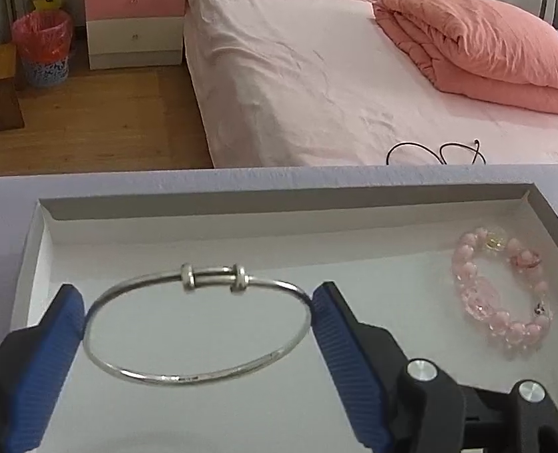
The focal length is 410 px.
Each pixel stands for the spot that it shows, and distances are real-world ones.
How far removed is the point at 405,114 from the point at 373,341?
0.979m

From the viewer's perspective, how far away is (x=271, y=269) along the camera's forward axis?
0.212 metres

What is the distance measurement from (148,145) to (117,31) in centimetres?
62.0

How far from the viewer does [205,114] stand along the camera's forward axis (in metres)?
1.291

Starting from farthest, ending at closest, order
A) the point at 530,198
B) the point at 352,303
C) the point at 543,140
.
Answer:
1. the point at 543,140
2. the point at 530,198
3. the point at 352,303

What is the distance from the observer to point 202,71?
1.286 metres

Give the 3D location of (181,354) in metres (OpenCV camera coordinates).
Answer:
(-0.041, 0.058, 0.173)

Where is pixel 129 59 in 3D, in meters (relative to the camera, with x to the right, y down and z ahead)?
(-0.652, -0.749, 1.633)

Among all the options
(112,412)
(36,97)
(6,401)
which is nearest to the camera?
(6,401)

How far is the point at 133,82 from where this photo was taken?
1605mm

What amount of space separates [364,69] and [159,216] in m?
1.043

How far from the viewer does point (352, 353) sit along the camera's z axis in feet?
0.288

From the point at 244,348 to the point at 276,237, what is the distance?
6.7 cm

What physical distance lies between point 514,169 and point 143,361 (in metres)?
0.351

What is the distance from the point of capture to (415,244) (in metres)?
0.244

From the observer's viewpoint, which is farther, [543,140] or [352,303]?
[543,140]

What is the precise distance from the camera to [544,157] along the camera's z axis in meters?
1.009

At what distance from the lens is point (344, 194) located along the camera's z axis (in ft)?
0.739

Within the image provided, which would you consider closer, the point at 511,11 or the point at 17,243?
the point at 17,243

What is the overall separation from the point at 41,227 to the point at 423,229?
21.8cm

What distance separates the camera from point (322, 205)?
8.88 inches

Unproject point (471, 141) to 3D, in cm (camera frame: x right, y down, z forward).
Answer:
(50.8, -20.5, 96.6)
